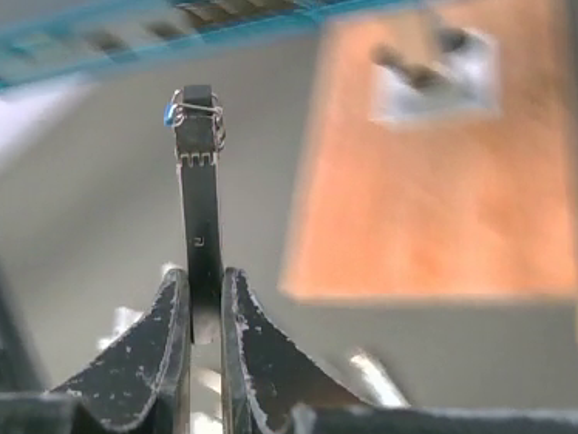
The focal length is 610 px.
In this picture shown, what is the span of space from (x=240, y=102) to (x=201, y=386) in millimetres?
629

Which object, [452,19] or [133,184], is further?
[133,184]

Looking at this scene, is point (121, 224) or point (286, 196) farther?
point (121, 224)

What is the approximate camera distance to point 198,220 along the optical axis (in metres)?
0.129

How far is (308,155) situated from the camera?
60.2 centimetres

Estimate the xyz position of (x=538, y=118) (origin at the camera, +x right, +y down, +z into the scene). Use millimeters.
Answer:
(206, -83, 522)

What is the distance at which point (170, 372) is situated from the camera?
85 mm

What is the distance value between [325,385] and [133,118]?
0.713m

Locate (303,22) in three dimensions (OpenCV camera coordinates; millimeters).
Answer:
(7, -93, 290)

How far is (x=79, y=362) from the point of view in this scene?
0.576 meters

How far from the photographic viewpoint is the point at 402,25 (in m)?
0.474

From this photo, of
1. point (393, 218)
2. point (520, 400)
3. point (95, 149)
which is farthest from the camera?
point (95, 149)

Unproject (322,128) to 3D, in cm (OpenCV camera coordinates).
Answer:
(3.2, -8.8, 60.9)

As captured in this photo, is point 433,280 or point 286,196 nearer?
point 433,280

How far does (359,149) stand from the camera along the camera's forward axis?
1.889ft

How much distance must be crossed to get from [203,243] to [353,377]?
362 millimetres

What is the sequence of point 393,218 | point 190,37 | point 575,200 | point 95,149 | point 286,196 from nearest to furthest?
point 190,37 → point 575,200 → point 393,218 → point 286,196 → point 95,149

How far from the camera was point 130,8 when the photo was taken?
0.948 ft

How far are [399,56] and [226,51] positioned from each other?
12.27 inches

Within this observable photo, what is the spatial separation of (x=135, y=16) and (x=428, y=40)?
0.892ft

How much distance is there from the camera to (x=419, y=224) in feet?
1.665

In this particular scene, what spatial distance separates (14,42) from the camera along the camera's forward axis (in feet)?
1.044

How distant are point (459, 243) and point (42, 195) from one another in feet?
1.686
